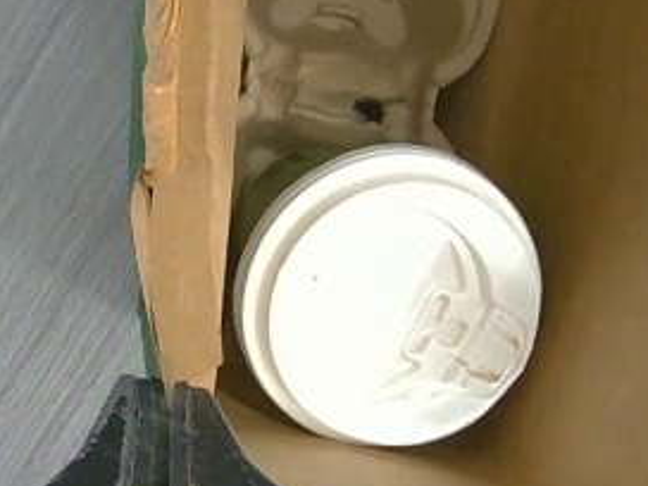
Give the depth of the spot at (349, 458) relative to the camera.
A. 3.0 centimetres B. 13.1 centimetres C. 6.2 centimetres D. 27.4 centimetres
D

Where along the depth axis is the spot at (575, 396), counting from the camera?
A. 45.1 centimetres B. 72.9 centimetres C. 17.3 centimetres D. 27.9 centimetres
D

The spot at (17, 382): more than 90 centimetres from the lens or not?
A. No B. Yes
A

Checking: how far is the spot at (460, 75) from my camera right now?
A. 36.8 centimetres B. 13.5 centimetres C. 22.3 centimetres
A

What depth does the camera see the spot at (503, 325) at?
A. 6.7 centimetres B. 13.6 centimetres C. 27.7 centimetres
C

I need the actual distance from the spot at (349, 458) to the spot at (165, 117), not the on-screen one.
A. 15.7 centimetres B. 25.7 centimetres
A

